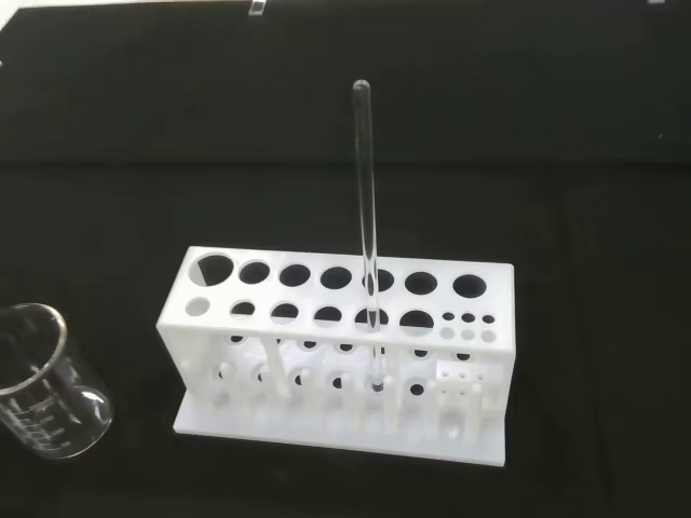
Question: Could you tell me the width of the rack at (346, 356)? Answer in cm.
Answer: approximately 13.2 cm

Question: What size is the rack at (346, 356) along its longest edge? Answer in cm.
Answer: approximately 22.5 cm

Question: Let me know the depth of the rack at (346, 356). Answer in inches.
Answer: approximately 19.6 in

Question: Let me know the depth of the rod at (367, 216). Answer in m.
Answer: approximately 0.365 m

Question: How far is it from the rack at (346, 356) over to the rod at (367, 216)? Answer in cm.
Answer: approximately 16.5 cm

